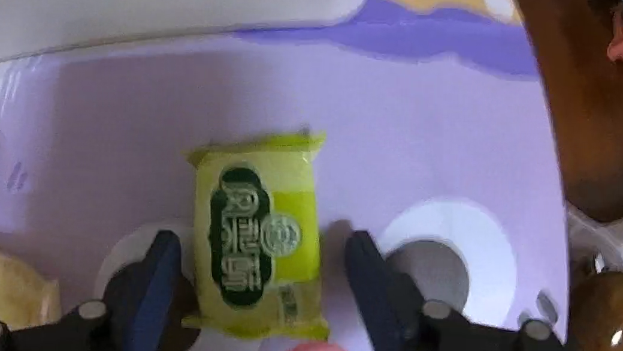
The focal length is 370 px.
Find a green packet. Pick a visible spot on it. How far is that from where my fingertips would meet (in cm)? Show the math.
Where the fingertips would meet: pixel (265, 243), depth ~ 12.9 cm
Green packet: pixel (256, 210), depth ~ 11.3 cm
Ahead = object depth - fingertip depth = 11.3 - 12.9 = -1.6 cm
Right of the fingertips ~ -0.3 cm
Down from the fingertips ~ -1.5 cm
Straight-line distance = sqrt(ahead**2 + right**2 + down**2) = sqrt((-1.6)**2 + (-0.3)**2 + (-1.5)**2) = 2.2 cm
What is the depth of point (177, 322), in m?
0.12
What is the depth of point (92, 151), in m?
0.14
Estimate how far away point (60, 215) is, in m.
0.13
